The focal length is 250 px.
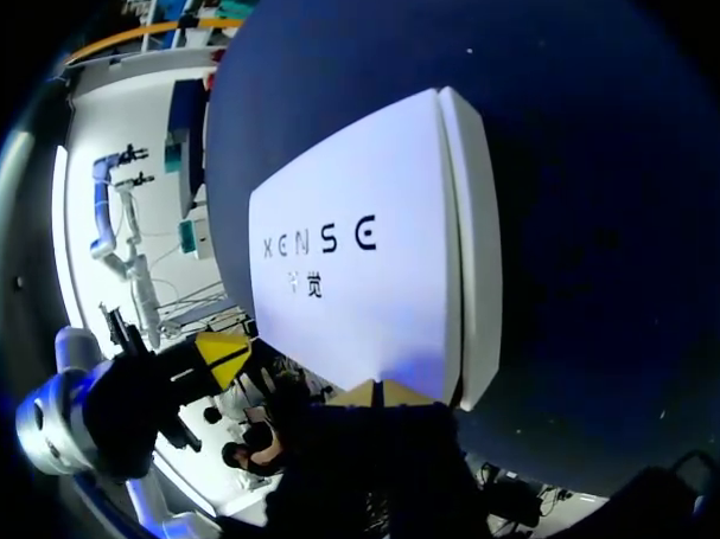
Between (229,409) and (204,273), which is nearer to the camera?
(229,409)

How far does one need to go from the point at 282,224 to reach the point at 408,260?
0.100 metres

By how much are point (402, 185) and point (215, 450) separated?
4.071m

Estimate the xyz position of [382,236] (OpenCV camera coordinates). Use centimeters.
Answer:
(0.9, -1.3, 9.8)

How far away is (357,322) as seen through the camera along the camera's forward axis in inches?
4.41

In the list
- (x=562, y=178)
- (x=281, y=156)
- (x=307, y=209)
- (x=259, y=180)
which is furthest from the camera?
(x=259, y=180)

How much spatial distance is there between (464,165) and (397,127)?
0.033m

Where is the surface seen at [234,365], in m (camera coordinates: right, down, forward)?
(-0.097, 0.071, 0.162)

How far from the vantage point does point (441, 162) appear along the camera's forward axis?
3.07 inches

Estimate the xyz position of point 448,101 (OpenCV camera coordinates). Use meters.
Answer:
(0.033, -0.065, 0.075)

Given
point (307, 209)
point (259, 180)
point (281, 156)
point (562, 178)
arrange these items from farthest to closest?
point (259, 180) > point (281, 156) > point (307, 209) > point (562, 178)

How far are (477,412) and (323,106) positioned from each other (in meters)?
0.267

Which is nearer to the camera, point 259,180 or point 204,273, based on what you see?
point 259,180

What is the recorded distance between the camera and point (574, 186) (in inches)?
2.91

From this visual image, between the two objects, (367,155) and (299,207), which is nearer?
(367,155)

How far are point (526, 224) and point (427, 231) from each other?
2.20 inches

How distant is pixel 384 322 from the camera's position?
0.327ft

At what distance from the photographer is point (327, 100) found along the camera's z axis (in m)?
0.173

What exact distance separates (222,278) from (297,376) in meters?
2.065

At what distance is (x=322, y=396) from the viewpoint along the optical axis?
2152mm

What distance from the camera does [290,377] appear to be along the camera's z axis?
7.750ft

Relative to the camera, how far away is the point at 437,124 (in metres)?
0.077

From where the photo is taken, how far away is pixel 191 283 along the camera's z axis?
252.3 centimetres
